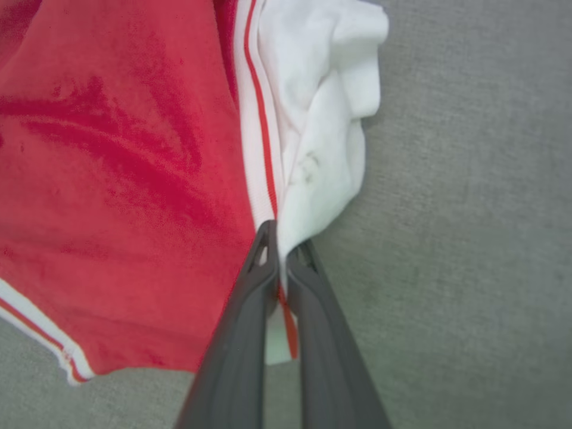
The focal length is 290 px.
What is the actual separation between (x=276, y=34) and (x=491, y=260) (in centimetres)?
12.7

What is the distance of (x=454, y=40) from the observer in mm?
151

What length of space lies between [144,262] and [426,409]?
0.133m

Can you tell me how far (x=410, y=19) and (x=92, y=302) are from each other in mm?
216

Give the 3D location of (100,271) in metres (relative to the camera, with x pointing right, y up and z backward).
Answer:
(-0.085, -0.026, -0.131)

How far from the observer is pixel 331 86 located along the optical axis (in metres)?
0.105

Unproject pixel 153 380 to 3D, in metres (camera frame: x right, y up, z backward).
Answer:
(-0.057, -0.071, -0.122)

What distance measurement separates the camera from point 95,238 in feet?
0.438

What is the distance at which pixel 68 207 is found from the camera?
0.443 feet

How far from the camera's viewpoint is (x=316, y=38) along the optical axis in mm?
105

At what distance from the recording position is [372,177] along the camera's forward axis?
5.19 inches

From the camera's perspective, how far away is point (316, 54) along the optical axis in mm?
104

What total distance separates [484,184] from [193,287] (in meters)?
0.137

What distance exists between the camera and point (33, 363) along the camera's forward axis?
0.127 m

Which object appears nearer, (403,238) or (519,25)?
(403,238)

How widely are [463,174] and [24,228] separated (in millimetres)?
208

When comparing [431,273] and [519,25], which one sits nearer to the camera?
[431,273]

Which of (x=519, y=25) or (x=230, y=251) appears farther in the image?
(x=519, y=25)

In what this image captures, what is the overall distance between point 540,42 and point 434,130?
0.087 m

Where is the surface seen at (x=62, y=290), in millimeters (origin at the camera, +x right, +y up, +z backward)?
(-103, -35, -129)

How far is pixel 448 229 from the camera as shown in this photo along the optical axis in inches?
4.95
